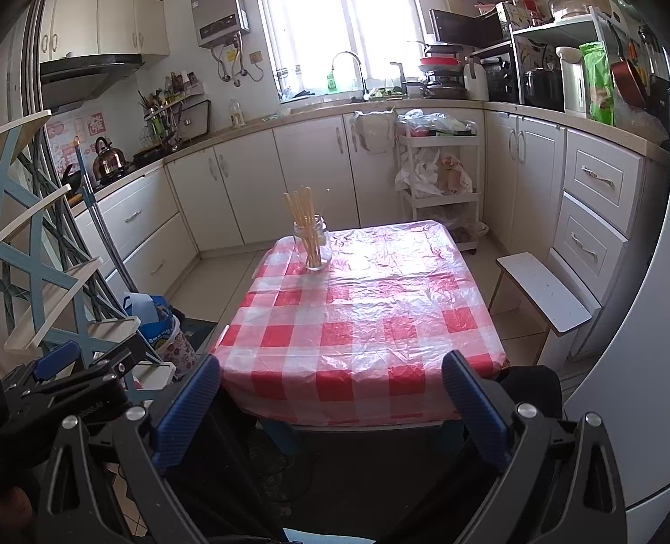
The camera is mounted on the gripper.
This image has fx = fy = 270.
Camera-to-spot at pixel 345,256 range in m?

0.69 metres.

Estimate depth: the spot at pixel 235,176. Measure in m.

1.43 metres.

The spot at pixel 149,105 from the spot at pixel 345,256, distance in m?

2.08 metres.

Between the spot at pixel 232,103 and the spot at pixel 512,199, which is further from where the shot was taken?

The spot at pixel 232,103.

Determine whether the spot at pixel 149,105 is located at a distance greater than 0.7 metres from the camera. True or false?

True.

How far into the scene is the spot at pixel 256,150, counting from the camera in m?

1.34 metres.

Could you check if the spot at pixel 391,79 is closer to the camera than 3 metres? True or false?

True.

